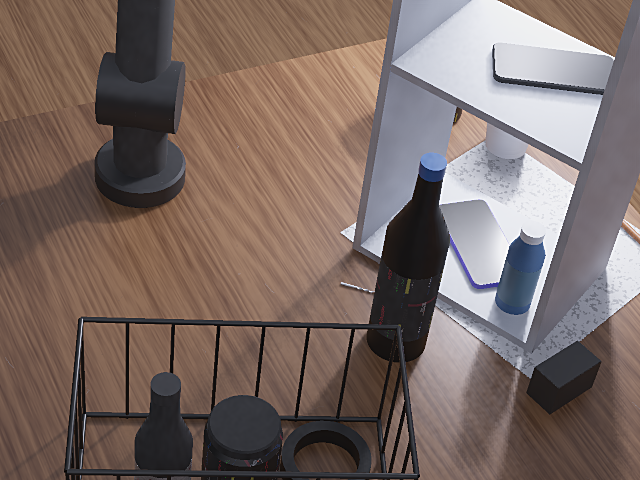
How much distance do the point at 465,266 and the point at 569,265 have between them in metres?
0.180

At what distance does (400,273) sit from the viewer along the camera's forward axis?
5.242ft

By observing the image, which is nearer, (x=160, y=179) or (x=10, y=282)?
(x=10, y=282)

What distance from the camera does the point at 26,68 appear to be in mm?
3371

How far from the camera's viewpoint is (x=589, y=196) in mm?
1574

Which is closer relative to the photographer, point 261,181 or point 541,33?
point 541,33

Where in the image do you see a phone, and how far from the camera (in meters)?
[476,241], 1.842 meters

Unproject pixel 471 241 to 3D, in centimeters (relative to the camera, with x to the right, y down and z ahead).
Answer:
(20.4, 0.2, 184.1)

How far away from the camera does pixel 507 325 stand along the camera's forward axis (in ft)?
5.740

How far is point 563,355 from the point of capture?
1.671 metres

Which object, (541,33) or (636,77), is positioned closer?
(636,77)

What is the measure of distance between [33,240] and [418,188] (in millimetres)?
550

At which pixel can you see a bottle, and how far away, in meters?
[163, 431], 1.376 meters

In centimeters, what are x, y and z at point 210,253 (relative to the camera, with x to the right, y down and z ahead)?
(-14.4, 1.8, 180.6)

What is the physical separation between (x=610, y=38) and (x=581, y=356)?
2204mm

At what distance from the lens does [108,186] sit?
6.029 ft

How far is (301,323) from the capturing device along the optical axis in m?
1.502

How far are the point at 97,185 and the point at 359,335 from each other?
425 millimetres

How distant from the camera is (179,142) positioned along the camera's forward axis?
1.957 metres
